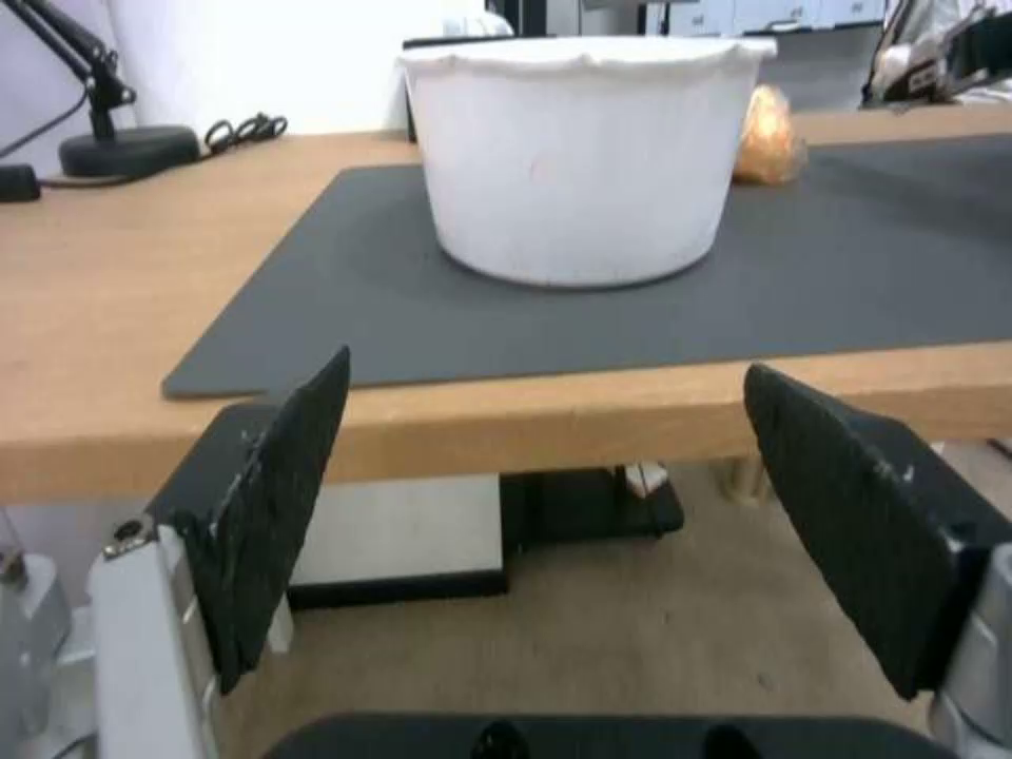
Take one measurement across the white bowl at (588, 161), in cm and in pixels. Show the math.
Actual span ≈ 18.7 cm
Opposite edges: (423, 161), (734, 161)
Span in pixels = 734 - 423 = 311 px
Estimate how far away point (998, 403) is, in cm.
24.5
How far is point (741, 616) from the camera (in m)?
1.111
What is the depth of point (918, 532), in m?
0.077
